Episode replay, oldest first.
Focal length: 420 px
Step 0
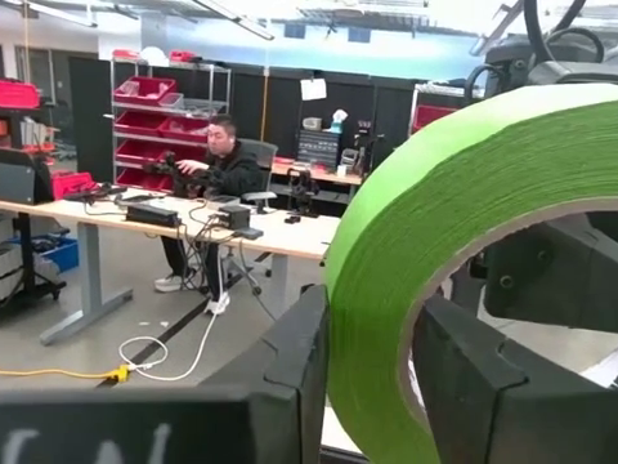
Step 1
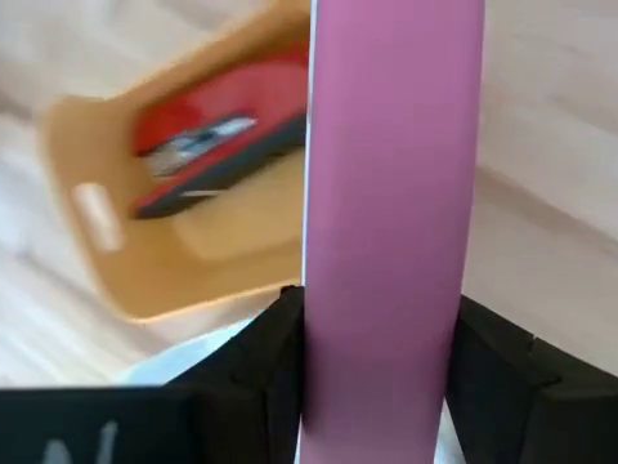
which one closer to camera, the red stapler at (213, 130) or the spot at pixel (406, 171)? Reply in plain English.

The spot at pixel (406, 171) is in front.

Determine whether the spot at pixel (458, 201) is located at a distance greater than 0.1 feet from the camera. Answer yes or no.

Yes

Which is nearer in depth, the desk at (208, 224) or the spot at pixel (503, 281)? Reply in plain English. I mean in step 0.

Going with the spot at pixel (503, 281).

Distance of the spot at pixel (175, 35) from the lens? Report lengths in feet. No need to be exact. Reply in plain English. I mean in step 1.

1 foot from the camera.

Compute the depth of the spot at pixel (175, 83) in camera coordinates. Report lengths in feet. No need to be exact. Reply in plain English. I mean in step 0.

I'd estimate 17 feet.

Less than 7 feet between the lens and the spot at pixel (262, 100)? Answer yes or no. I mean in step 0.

No

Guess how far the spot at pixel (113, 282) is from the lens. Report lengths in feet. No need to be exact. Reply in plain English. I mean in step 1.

Depth: 1 foot.

